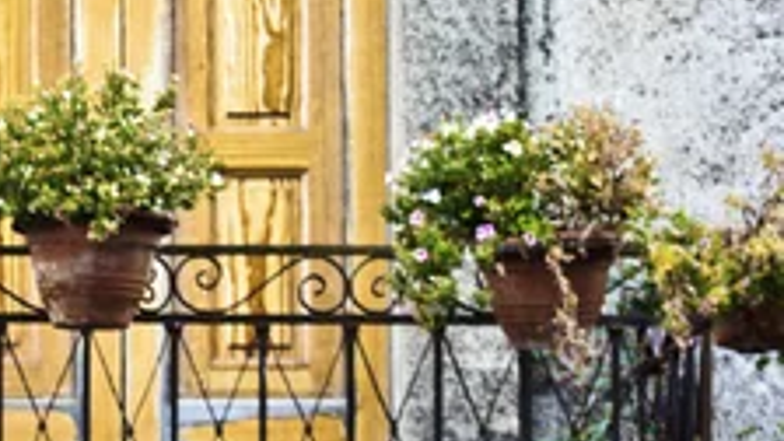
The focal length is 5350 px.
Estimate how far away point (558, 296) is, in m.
9.789
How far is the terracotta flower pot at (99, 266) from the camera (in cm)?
980.5
